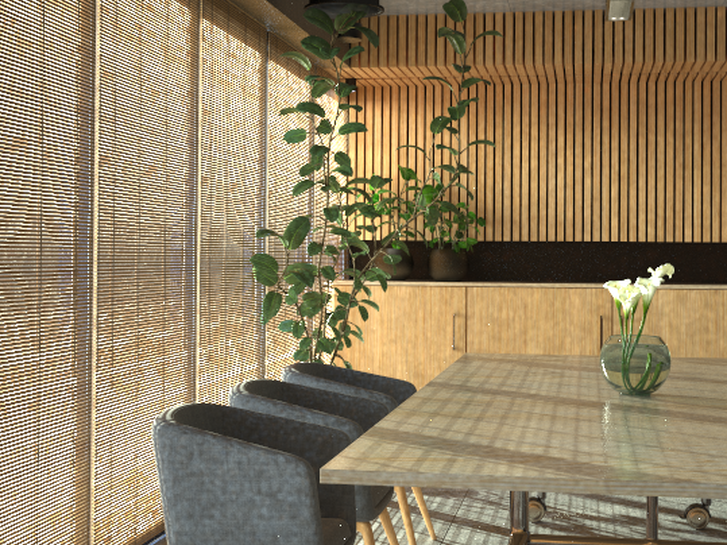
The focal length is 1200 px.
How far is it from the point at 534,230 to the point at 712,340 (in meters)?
1.87

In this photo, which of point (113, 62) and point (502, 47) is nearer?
point (113, 62)

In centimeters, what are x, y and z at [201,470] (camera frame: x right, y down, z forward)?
(-54, 66, 407)

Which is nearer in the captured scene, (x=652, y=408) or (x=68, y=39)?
(x=652, y=408)

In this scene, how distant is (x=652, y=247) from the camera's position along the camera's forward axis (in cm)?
1080

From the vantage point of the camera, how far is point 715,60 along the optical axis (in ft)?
31.2

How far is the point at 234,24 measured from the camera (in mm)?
7511

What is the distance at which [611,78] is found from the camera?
10692mm

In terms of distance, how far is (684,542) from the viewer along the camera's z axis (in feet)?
12.3

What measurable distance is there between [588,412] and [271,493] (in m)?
1.22

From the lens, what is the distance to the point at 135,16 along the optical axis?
588 centimetres

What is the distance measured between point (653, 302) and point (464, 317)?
1598 millimetres

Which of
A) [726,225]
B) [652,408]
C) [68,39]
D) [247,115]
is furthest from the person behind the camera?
[726,225]

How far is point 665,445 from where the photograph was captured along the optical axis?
363cm

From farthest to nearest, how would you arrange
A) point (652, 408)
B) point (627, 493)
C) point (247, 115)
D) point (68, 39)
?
point (247, 115)
point (68, 39)
point (652, 408)
point (627, 493)

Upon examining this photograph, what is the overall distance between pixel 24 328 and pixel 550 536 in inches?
88.8

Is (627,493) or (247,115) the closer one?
(627,493)

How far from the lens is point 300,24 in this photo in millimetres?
8211

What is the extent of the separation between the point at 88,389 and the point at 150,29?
189cm

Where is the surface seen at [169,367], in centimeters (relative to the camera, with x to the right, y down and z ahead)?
(-104, 51, 644)

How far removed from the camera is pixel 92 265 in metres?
5.42

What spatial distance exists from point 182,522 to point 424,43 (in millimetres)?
6429

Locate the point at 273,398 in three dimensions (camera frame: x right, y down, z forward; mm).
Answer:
(-409, 571, 5455)
